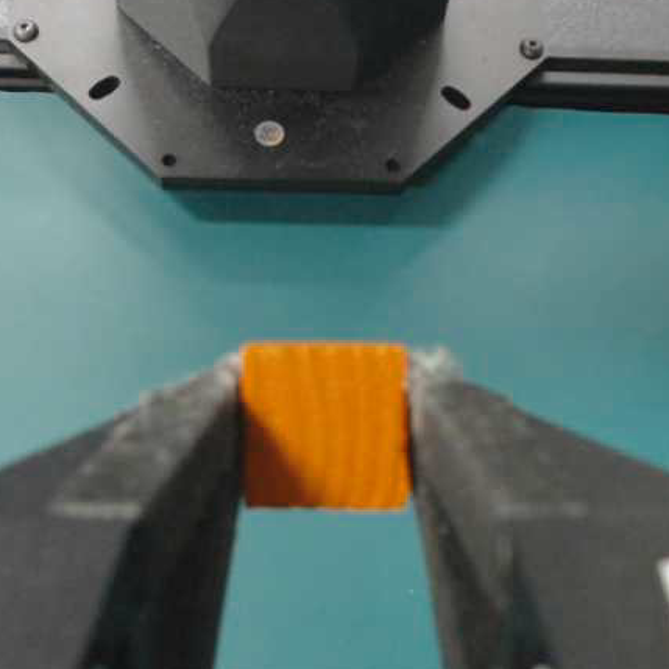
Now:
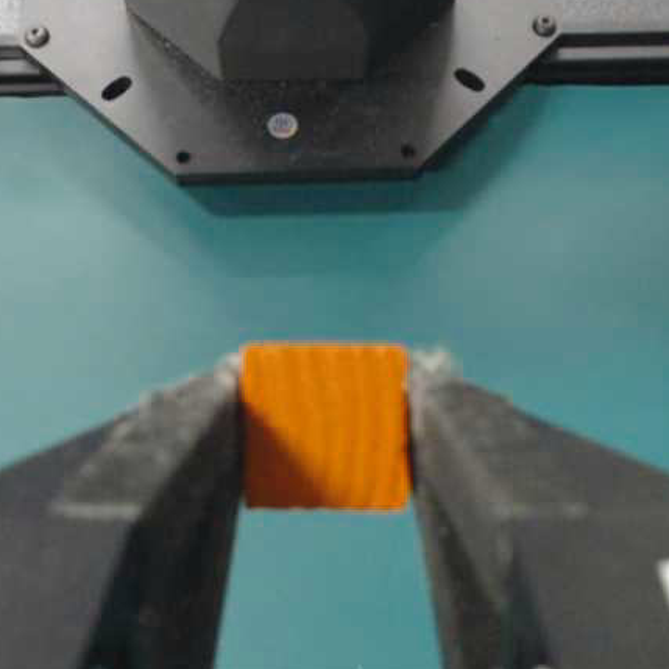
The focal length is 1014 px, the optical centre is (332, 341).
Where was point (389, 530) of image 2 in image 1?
[361, 541]
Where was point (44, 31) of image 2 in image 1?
[33, 26]
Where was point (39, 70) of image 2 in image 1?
[27, 65]
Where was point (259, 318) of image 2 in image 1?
[239, 325]
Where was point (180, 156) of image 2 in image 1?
[166, 159]
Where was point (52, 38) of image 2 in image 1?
[41, 33]
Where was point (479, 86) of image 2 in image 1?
[465, 105]
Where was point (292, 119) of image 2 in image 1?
[279, 127]
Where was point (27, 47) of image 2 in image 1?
[15, 41]
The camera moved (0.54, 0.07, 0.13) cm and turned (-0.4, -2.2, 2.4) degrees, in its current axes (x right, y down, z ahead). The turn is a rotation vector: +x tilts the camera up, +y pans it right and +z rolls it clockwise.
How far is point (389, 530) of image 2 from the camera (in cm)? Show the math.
Match in image 1: (361, 541)
Lens distortion: small
Without the rotation = (361, 541) rotated by (0.4, 2.2, -2.4) degrees = (408, 532)
Parallax in x = 408 - 389 = 19 px
Pixels from centre = 408 - 332 = 76 px
Depth = (focal length * move right - pixels from centre * move ahead) / parallax = (1014 * 0.54 - 76 * 0.13) / 19 = (547.56 - 9.88) / 19 = 537.68 / 19 = 28.3 cm
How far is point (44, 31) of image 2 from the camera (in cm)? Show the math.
Match in image 1: (33, 26)
Lens distortion: small
Without the rotation = (33, 26) rotated by (0.4, 2.2, -2.4) degrees = (61, 34)
Parallax in x = 61 - 44 = 17 px
Pixels from centre = 61 - 332 = -271 px
Depth = (focal length * move right - pixels from centre * move ahead) / parallax = (1014 * 0.54 - (-271) * 0.13) / 17 = (547.56 - (-35.23)) / 17 = 582.79 / 17 = 34.3 cm
